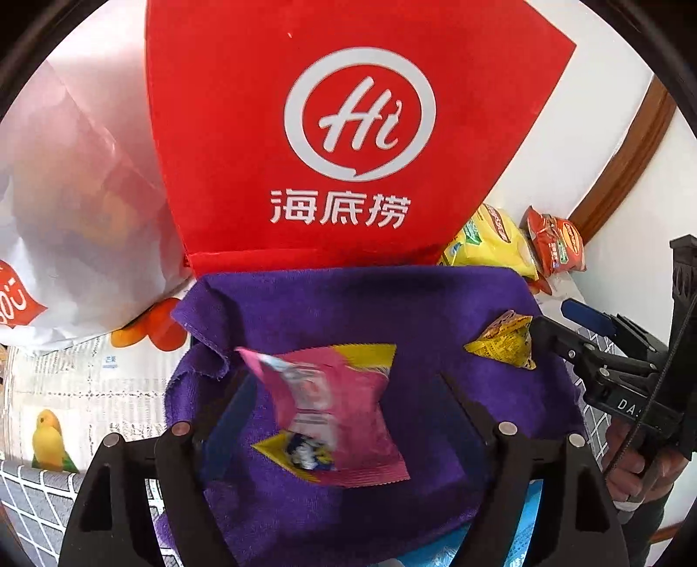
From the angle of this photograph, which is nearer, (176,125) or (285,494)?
(176,125)

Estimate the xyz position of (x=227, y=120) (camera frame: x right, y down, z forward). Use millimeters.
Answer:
(-57, -90, 100)

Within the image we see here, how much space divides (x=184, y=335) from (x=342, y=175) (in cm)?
16.9

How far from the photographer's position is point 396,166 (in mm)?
147

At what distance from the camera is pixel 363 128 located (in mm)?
122

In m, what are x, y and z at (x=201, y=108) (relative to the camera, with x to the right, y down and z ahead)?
(-0.069, -0.093, 0.089)

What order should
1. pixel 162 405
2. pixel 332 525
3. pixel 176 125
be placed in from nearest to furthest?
pixel 176 125, pixel 332 525, pixel 162 405

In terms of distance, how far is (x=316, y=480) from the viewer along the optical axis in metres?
0.12

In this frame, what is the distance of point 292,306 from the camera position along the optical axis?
21.1 centimetres

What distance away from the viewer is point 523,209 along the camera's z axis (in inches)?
14.75

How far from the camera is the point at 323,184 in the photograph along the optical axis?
0.15 metres

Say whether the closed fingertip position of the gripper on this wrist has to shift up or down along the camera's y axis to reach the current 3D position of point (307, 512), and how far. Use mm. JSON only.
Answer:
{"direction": "down", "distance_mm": 98}

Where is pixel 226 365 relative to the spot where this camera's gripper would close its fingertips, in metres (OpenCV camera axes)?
(-0.078, 0.006, 0.032)

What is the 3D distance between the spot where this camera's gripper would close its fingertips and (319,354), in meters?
0.03

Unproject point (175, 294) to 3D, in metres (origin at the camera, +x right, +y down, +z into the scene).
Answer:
(-0.150, -0.008, 0.206)

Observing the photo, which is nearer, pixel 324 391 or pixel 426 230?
pixel 324 391

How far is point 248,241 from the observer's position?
17.7cm

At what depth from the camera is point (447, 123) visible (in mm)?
121

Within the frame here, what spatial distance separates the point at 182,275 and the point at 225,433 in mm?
183

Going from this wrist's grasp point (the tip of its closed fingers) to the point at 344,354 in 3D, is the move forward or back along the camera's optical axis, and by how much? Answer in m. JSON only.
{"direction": "forward", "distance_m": 0.028}

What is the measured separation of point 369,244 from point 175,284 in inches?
6.68

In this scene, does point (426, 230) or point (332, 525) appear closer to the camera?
point (332, 525)

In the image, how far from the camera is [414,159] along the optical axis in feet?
0.47

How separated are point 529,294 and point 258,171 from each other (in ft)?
0.98

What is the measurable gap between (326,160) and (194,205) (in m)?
0.08

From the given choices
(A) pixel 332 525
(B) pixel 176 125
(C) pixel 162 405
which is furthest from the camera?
(C) pixel 162 405

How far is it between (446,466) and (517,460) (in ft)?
0.47
